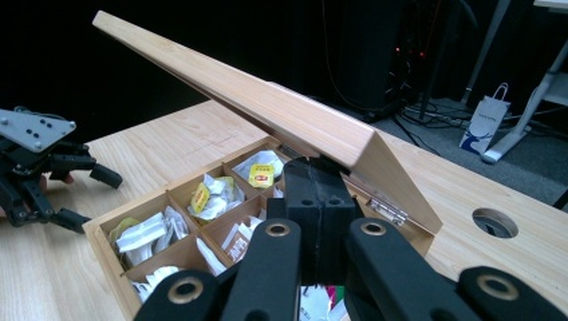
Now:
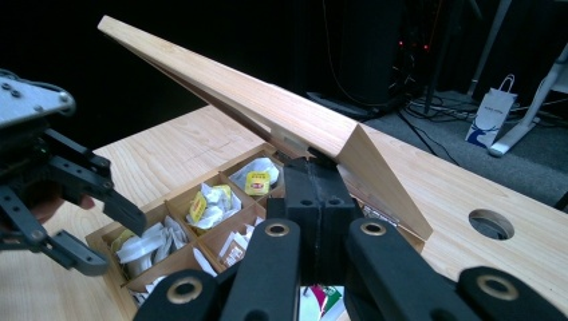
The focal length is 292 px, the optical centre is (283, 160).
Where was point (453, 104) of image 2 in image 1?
[447, 111]
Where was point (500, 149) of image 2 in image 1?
[493, 156]
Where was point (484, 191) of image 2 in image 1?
[486, 191]
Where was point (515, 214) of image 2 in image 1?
[517, 213]
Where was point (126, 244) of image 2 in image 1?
[125, 233]
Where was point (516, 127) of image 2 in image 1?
[508, 135]
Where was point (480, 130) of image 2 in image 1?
[473, 137]
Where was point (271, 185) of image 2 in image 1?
[275, 178]
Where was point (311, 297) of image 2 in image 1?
[320, 289]
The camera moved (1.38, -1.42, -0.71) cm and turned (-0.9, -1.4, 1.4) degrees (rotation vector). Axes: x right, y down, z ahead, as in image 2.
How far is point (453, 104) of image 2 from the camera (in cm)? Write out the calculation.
Same point in image 1: (447, 111)
Lens distortion: small
With the camera's turn undone = (447, 111) rotated by (0.9, 1.4, -1.4) degrees = (456, 101)
Disparity in x = 456 − 453 = 3 px, too small to triangulate
Estimated depth ≈ 195.0 cm
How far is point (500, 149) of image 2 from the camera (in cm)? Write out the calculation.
Same point in image 1: (493, 156)
Lens distortion: small
With the camera's turn undone = (493, 156) rotated by (0.9, 1.4, -1.4) degrees = (504, 146)
Disparity in x = 504 − 500 = 4 px, too small to triangulate
Estimated depth ≈ 148.9 cm
